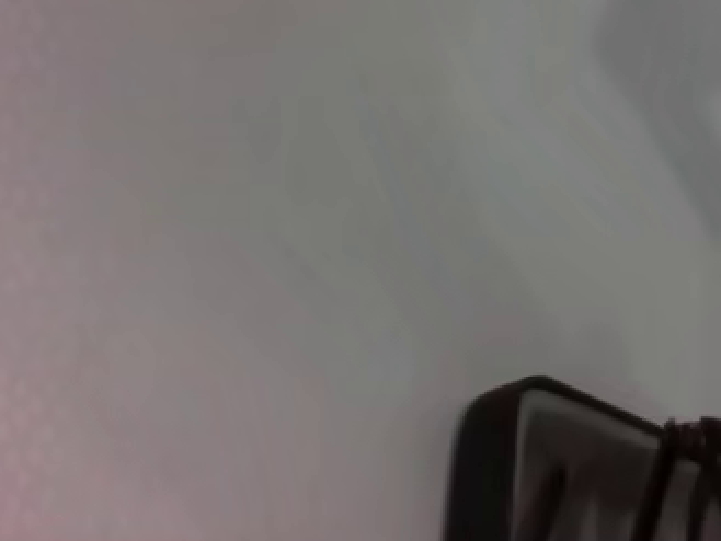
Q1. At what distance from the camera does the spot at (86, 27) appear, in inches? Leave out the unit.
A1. 7

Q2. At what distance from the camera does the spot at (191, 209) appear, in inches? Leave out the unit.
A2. 7

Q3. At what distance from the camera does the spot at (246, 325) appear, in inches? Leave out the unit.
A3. 7

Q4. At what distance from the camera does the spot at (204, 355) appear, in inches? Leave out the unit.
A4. 7

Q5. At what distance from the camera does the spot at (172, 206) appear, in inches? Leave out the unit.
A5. 7

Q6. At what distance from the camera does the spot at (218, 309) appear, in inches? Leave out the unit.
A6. 7

